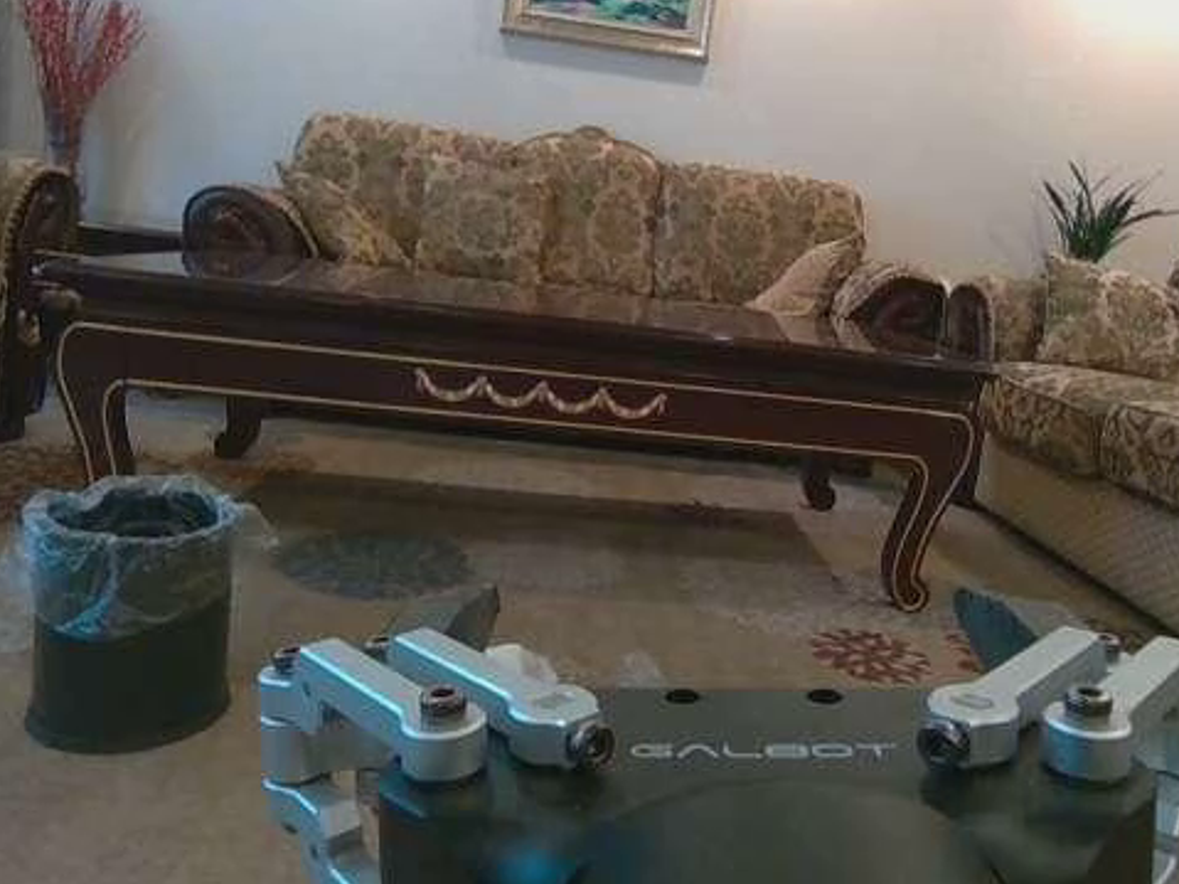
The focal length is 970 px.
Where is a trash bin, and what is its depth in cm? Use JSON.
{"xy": [129, 560], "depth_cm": 109.4}
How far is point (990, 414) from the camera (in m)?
2.563
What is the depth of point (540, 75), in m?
3.668
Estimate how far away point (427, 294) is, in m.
1.817
